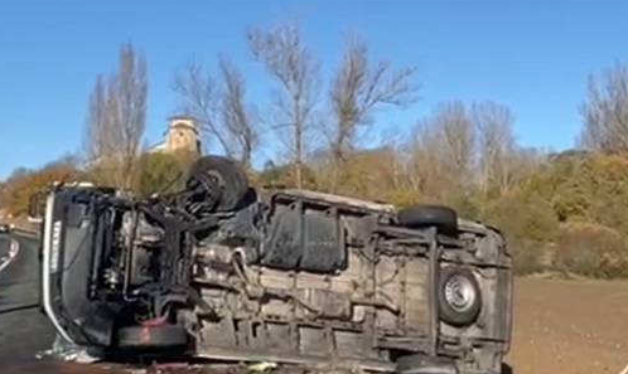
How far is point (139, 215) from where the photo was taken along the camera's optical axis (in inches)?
475

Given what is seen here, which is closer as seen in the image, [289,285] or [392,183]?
[289,285]

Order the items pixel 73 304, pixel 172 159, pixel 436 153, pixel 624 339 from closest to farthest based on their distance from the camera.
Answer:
pixel 73 304
pixel 624 339
pixel 172 159
pixel 436 153

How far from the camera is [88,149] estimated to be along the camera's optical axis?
211ft

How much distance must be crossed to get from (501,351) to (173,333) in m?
3.63

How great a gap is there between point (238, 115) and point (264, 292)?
34709mm

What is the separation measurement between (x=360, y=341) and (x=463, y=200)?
42.6m

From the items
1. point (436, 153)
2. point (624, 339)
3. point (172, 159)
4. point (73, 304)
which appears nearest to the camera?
point (73, 304)

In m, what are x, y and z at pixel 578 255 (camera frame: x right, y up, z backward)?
(10.79, -2.79, -49.47)

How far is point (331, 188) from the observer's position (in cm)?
4312

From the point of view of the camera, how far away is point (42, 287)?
1182 centimetres

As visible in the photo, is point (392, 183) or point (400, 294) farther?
point (392, 183)

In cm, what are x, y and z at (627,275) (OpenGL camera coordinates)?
(1237, -350, -4791)

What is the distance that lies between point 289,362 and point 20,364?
2977 mm

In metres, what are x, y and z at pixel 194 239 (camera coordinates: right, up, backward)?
(-1.21, -0.54, -12.06)

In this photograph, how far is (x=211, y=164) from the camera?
1254cm

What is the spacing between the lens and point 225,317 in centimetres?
1201

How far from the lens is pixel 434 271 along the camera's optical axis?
12452mm

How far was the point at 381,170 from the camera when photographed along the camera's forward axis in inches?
2015

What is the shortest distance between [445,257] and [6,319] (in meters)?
8.25

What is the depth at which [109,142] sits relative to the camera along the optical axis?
62.2 metres

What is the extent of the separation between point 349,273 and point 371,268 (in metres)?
0.24
